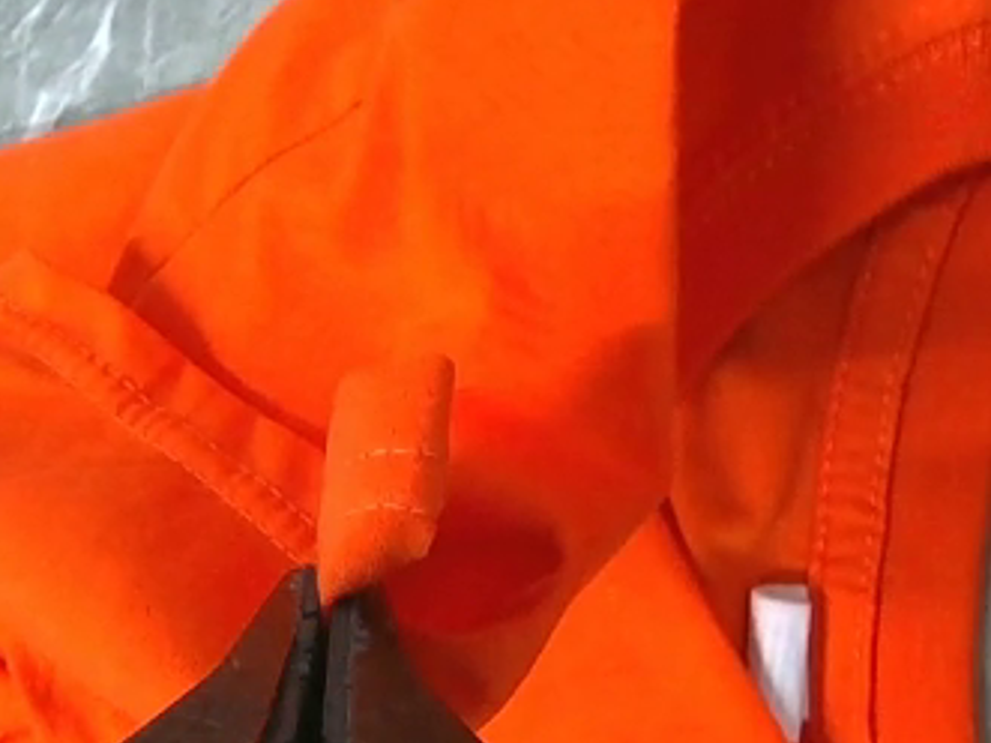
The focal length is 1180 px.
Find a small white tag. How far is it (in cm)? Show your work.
Position in the image: (779, 609)
Edge pixels: (779, 585), (779, 726)
Span in pixels = 726 − 585 = 141 px
True span ≈ 2.6 cm
Depth = focal length × true span / span in pixels = 1180 × 2.6 / 141 = 21.8 cm
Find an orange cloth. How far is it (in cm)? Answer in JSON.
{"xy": [579, 283], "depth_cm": 16.7}
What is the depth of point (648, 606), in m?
0.211
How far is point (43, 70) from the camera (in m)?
0.266
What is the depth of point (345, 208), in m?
0.204
